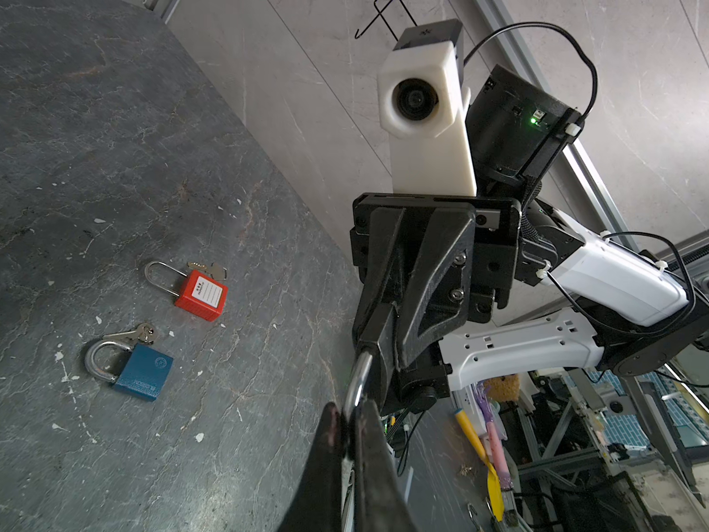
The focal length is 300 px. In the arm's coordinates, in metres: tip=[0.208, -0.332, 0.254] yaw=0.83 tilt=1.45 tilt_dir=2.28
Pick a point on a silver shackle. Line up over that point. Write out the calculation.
Silver shackle: at (359, 377)
Going straight down, the gripper lands: below the image
Gap right in the image ≈ -0.003 m
Gap up in the image ≈ 0.009 m
Image right, in the arm's axes = (cos(yaw), sin(yaw)) = (cos(0.83), sin(0.83)) = (0.675, 0.738)
Image up, in the arm's axes = (-sin(yaw), cos(yaw)) = (-0.738, 0.675)
Move = gap right * image right + gap up * image up = -0.003 * (0.675, 0.738) + 0.009 * (-0.738, 0.675) = (-0.009, 0.004) m
Goal = tip + move = (0.208, -0.332) + (-0.009, 0.004) = (0.199, -0.328) m
Length of the move = sqrt((-0.009)^2 + 0.004^2) = 0.010 m
Lined up before the move (within 0.02 m)? 0.010 < 0.02, so yes
